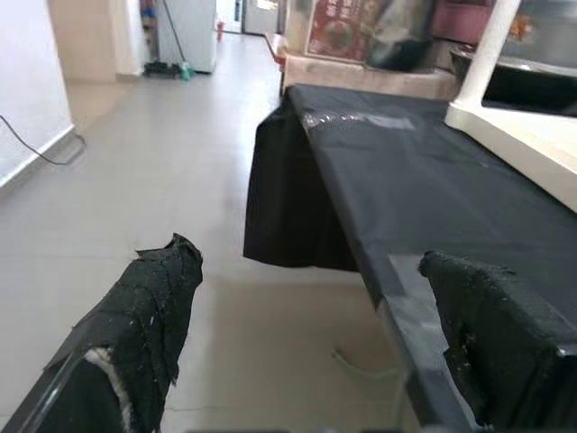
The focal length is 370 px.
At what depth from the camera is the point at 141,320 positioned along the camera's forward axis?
0.222ft

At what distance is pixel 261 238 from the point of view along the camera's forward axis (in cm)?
105.3

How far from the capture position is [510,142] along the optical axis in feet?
1.754

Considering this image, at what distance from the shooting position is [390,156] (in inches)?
19.52

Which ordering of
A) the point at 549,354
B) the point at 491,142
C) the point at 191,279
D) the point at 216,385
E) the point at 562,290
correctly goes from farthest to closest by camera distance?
the point at 216,385 > the point at 491,142 > the point at 562,290 > the point at 191,279 > the point at 549,354

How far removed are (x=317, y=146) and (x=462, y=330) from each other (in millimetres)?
440

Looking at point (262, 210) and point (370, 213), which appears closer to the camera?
point (370, 213)

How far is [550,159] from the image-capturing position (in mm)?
467

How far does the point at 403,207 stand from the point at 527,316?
0.327m

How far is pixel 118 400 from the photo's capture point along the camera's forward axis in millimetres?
63

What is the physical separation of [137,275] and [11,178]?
1.752 m

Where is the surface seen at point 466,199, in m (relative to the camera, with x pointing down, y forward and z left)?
(-0.024, 0.421, -0.198)

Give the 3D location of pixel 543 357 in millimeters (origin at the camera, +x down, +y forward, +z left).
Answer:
(22, 60, -40)

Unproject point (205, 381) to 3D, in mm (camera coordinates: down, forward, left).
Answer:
(391, 896, 216)

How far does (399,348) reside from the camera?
234 mm

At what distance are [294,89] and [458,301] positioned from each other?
2.413ft

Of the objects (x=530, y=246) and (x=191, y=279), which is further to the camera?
(x=530, y=246)

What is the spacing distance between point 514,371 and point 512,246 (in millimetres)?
333

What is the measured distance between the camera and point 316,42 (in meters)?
1.091

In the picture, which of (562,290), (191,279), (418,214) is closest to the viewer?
(191,279)

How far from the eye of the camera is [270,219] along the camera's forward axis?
39.03 inches

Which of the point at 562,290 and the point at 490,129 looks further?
the point at 490,129
